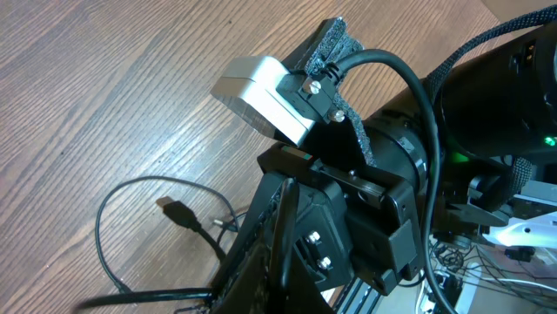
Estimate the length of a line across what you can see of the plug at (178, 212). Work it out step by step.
Actual size ≈ 7.2 cm
Opposite edges: (160, 198), (200, 229)
Size in pixels = √((200 − 160)² + (229 − 198)²) = 51 px
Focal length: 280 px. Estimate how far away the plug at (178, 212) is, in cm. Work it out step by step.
Depth = focal length × actual size / size in pixels = 280 × 7.2 / 51 = 39.5 cm
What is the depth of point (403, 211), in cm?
12.4
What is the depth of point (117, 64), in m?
0.411
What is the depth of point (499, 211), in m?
0.197
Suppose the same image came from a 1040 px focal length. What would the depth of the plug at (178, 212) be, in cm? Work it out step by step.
Depth = focal length × actual size / size in pixels = 1040 × 7.2 / 51 = 146.8 cm
